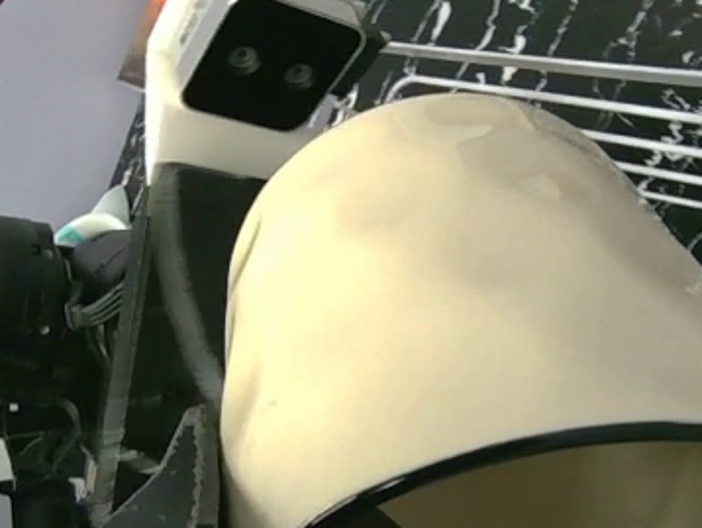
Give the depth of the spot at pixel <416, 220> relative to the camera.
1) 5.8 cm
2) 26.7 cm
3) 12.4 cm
3)
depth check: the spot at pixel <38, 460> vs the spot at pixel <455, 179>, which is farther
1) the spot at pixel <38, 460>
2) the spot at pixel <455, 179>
1)
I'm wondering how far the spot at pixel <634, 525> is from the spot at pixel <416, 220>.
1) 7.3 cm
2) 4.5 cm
1)
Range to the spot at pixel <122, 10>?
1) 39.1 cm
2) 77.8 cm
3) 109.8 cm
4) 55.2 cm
2)
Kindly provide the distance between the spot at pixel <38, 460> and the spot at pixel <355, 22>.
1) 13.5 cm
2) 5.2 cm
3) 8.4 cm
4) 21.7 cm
4)
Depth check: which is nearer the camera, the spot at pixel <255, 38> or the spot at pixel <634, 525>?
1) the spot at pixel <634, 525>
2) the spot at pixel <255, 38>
1)
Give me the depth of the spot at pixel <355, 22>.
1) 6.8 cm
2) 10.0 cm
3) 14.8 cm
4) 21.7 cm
4)
